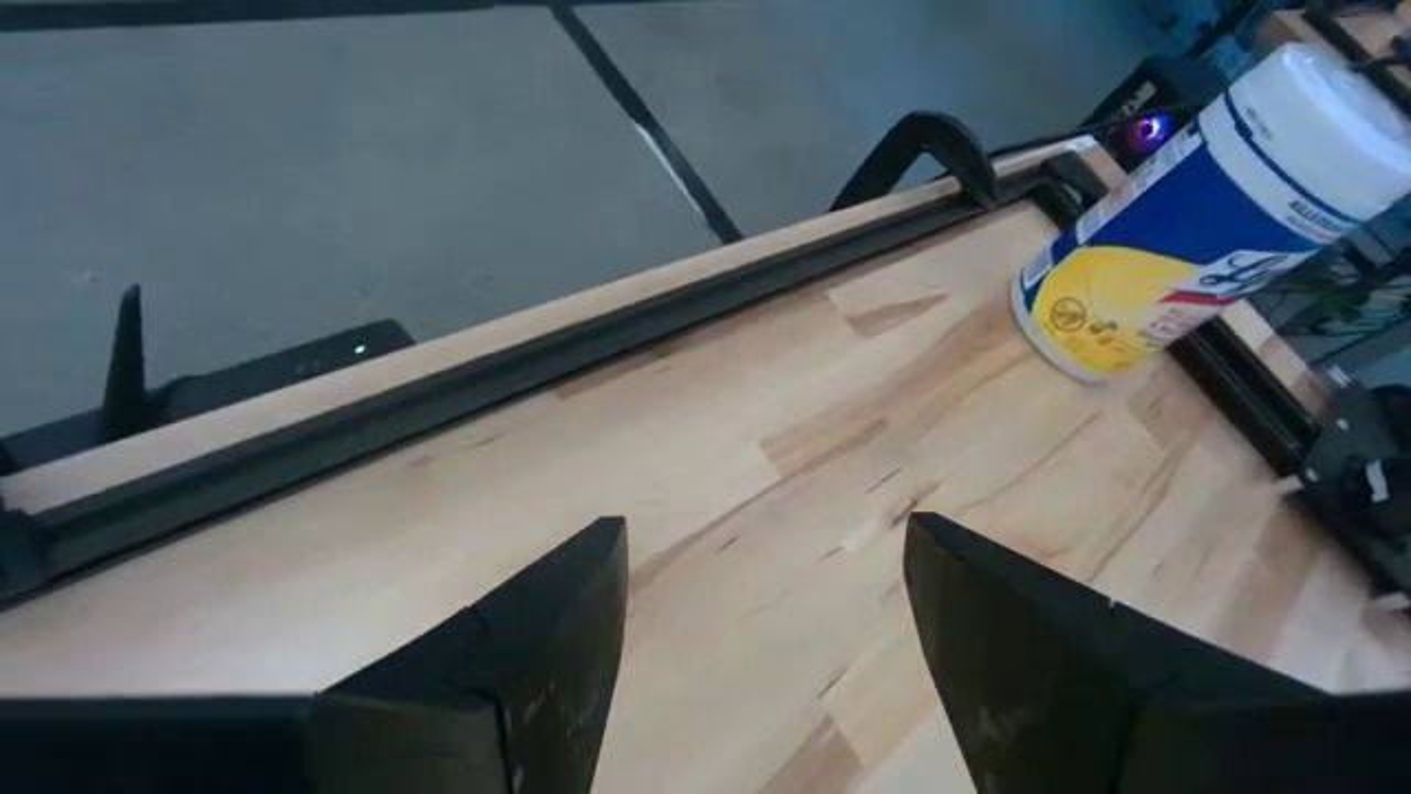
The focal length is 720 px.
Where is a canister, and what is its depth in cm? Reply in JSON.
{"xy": [1202, 210], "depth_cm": 41.2}
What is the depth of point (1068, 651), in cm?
6.7
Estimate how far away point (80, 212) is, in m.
1.178
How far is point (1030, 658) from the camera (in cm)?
7.3
